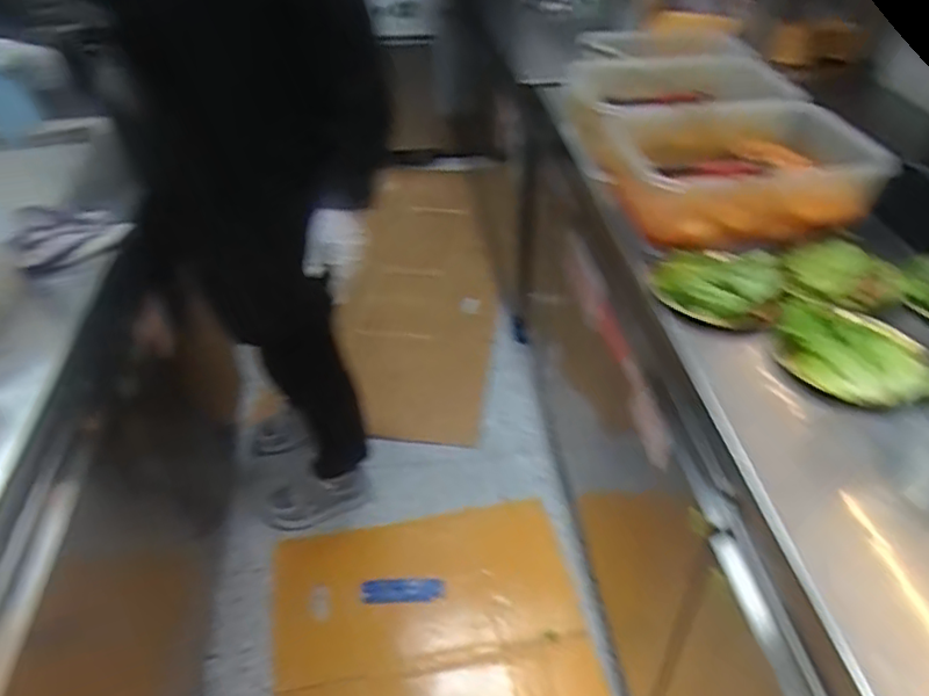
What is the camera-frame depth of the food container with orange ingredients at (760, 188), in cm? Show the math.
Edge pixels: (610, 182), (897, 158)
Real span across the line of sight ~ 42.9 cm
Apparent span = sqrt((897 - 610)**2 + (182 - 158)**2) = 288 px
Focal length ~ 700 px
Depth = focal length * real span / apparent span = 700 * 42.9 / 288 = 104.3 cm
